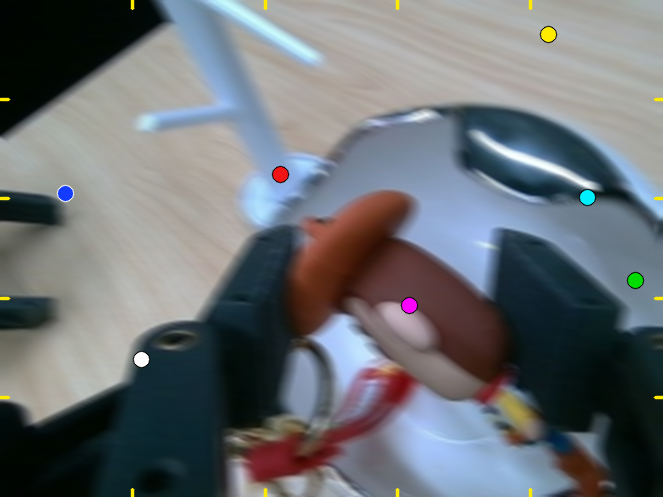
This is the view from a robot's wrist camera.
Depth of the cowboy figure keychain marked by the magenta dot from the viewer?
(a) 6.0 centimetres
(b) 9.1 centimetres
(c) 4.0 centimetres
b
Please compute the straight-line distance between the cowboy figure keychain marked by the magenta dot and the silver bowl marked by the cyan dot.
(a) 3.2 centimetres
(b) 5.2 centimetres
b
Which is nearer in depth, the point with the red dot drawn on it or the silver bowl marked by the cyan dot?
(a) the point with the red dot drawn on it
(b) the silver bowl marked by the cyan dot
b
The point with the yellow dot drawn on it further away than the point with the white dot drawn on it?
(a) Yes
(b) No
a
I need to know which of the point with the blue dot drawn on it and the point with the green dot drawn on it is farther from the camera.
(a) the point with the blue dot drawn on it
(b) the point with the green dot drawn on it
a
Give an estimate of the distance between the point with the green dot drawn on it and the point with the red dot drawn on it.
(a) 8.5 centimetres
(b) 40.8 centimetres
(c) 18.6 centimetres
c
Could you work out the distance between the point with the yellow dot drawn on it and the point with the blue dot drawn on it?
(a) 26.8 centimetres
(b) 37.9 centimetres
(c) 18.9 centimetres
b
